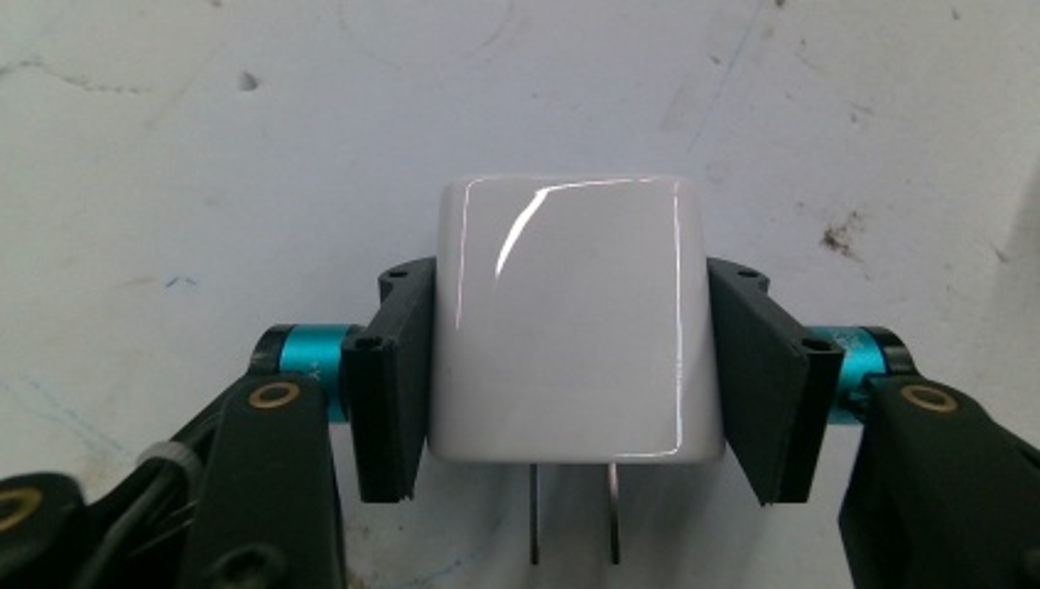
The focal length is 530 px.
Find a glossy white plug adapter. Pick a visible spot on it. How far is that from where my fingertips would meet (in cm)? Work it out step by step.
Where the fingertips would meet: pixel (565, 329), depth ~ 11.4 cm
Glossy white plug adapter: pixel (575, 344), depth ~ 7.7 cm
Forward = object depth - fingertip depth = 7.7 - 11.4 = -3.7 cm
Right of the fingertips ~ -0.2 cm
Down from the fingertips ~ 0.0 cm
Total distance = sqrt(forward**2 + right**2 + down**2) = sqrt((-3.7)**2 + (-0.2)**2 + 0.0**2) = 3.7 cm
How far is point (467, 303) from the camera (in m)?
0.079
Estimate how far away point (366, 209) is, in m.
0.132
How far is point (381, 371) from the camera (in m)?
0.062
